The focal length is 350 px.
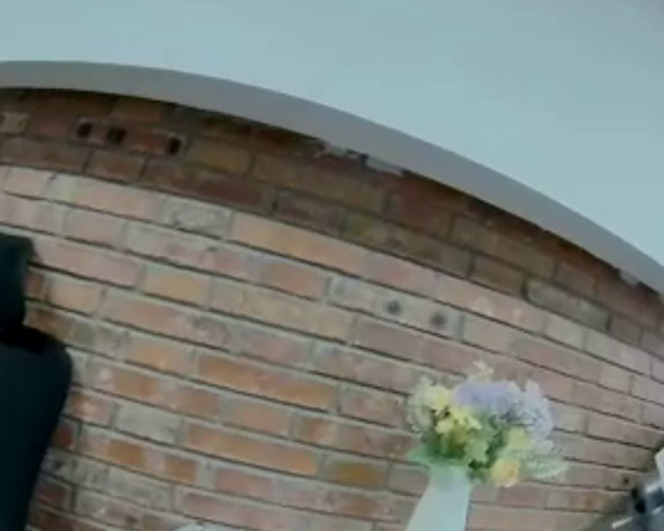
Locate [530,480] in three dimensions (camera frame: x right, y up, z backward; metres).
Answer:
(0.397, -0.421, -0.543)

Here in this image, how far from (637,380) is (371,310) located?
671 millimetres

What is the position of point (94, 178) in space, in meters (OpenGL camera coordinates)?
(-0.423, 0.173, -0.605)

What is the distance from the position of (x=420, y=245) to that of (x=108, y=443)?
641 millimetres

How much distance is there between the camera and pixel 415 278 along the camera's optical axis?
0.610 m

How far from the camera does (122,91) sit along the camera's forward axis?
57.1cm

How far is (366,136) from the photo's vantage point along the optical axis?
0.537 m

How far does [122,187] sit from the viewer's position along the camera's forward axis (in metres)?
0.604

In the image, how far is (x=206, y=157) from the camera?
626 mm

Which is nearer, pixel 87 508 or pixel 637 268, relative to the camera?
pixel 87 508

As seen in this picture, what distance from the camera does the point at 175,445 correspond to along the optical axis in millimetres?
515

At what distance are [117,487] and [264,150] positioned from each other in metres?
0.634

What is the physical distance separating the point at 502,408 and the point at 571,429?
36.5 cm

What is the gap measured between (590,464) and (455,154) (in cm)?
70.6

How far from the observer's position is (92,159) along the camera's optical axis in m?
0.612

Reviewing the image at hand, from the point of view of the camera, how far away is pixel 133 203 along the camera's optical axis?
0.599m

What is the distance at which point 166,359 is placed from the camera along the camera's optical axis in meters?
0.547

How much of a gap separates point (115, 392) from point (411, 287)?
0.534m

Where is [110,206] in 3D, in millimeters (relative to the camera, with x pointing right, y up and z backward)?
(-383, 117, -596)

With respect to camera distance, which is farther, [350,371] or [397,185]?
[397,185]
